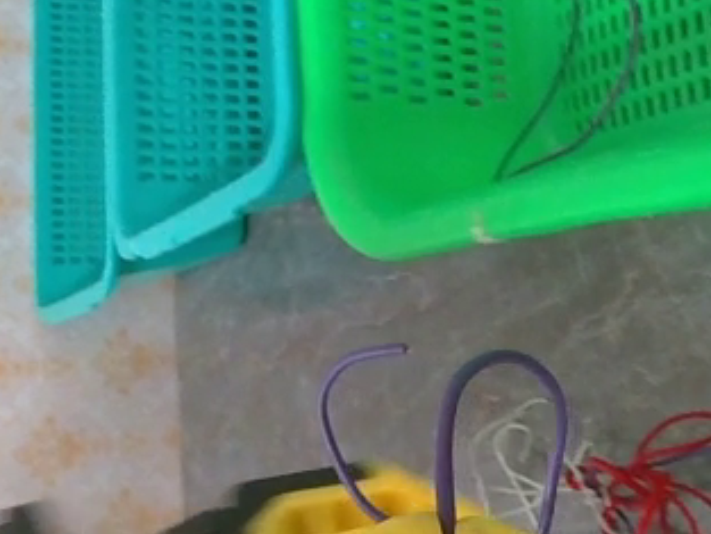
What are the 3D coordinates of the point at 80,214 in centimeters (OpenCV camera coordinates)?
(-23.6, -4.6, 79.9)

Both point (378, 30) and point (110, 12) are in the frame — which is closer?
point (378, 30)

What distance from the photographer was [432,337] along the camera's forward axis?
1.465 ft

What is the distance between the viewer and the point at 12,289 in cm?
78.8

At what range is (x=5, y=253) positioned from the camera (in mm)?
788

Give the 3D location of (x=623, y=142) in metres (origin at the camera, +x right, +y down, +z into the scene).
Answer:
(0.101, -0.047, 0.323)

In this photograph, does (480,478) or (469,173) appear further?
(480,478)

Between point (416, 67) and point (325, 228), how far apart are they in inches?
8.12

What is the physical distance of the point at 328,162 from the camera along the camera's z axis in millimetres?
335

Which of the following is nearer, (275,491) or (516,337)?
(275,491)

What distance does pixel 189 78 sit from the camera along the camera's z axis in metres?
0.585

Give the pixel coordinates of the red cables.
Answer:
(648, 501)

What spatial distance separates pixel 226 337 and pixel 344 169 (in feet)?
1.267

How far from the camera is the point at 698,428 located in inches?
11.80

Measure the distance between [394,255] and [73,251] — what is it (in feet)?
1.826

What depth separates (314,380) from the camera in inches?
22.08

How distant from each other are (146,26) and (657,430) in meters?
0.418

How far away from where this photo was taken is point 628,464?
330 mm
